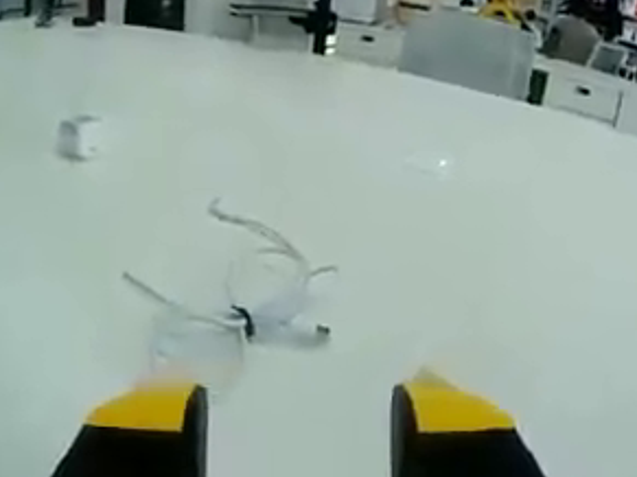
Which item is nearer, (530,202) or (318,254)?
(318,254)

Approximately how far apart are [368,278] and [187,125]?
331 mm

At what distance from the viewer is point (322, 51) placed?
117.4 cm

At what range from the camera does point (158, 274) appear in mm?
278

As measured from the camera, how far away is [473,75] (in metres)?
1.463

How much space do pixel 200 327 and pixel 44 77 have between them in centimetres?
66.9

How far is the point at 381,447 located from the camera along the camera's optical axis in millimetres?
192

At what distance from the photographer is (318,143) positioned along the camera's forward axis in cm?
52.9

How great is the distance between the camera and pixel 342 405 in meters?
0.212

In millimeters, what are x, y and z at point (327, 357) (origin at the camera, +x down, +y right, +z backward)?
(63, 5, -239)

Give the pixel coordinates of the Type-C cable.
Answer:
[241,305]

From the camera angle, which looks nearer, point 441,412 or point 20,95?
point 441,412

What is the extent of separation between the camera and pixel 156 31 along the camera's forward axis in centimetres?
130.2

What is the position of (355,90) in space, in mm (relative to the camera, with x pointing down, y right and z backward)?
(-267, 70, -809)

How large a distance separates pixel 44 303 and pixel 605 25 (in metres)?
5.116

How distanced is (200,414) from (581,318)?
0.282 meters

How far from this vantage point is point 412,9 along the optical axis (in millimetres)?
2995

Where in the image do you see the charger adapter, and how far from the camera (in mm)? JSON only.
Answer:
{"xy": [82, 136], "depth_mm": 400}

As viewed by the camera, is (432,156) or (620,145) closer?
(432,156)
